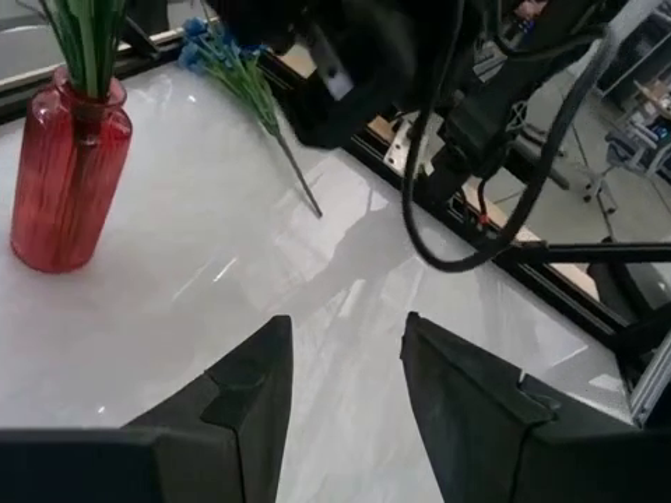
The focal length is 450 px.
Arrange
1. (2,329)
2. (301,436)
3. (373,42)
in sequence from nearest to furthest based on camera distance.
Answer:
1. (373,42)
2. (2,329)
3. (301,436)

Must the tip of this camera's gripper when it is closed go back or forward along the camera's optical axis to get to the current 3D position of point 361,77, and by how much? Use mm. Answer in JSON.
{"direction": "forward", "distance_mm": 87}

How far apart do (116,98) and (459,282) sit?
1.456ft

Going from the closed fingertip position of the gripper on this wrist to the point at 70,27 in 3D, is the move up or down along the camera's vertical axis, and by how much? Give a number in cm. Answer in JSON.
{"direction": "up", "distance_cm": 12.1}

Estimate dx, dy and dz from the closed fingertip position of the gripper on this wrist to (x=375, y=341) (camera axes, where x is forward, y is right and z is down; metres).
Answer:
(0.312, 0.032, 0.063)

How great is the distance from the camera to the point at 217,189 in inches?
17.03

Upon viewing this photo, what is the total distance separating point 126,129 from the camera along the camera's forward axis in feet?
0.814

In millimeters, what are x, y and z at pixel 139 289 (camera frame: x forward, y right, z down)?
(320, -143, 28)

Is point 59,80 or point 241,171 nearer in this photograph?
point 59,80

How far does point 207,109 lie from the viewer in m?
0.507

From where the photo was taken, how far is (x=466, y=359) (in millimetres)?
82

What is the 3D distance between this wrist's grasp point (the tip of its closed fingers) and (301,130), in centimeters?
13.2

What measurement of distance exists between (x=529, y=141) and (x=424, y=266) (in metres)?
0.530

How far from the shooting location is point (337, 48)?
202 millimetres

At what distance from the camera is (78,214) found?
0.259 metres

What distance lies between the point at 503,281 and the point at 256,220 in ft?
1.222

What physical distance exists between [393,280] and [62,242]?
1.069 ft

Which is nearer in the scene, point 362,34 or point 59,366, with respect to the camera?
point 362,34

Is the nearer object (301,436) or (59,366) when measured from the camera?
(59,366)

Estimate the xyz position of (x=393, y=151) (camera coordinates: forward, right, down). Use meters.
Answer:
(0.661, 0.083, -0.144)

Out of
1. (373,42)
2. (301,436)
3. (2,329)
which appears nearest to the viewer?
(373,42)

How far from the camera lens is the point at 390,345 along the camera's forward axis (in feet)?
1.406

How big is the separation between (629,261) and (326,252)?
421 millimetres

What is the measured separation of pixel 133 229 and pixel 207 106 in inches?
8.54

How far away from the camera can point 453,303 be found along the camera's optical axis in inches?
20.92

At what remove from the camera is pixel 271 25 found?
0.673ft

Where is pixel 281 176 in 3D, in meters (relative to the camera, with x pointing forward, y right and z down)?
(0.503, -0.061, -0.083)
